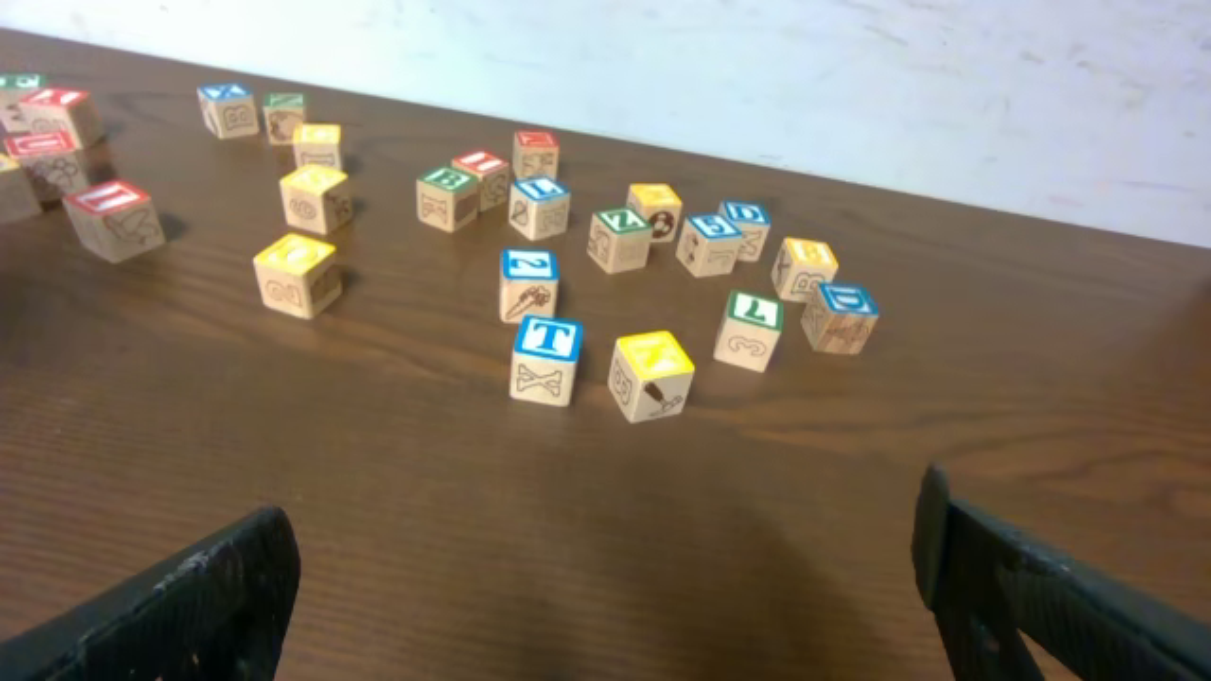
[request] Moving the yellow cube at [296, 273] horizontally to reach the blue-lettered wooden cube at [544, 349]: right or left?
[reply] right
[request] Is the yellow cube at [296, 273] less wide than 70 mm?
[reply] yes
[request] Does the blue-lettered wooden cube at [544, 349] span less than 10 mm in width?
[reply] no
